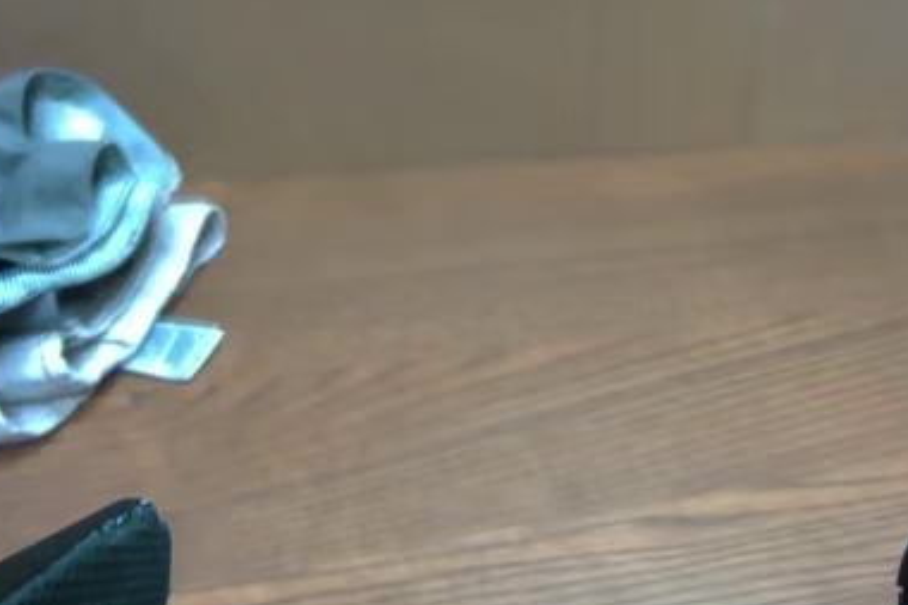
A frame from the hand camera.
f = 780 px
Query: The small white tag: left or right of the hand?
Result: Left
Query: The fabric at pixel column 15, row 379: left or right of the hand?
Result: Left
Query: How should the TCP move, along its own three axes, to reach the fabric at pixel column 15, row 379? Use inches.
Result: Left: 8.9 inches; down: 4.6 inches; forward: 8.1 inches
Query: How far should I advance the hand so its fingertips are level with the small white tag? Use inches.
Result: 10.6 inches
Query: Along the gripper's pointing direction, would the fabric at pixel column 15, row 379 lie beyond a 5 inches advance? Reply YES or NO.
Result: YES
